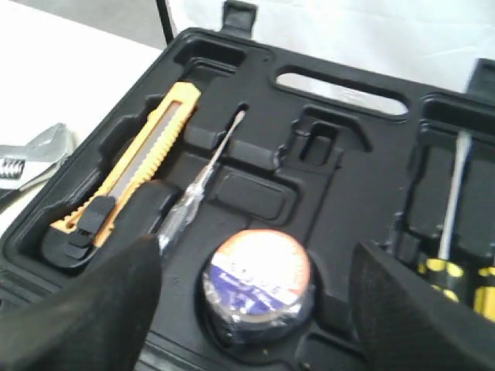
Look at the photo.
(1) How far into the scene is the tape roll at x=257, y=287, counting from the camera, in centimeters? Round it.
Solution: 18 centimeters.
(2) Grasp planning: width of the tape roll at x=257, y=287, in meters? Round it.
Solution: 0.05 meters.
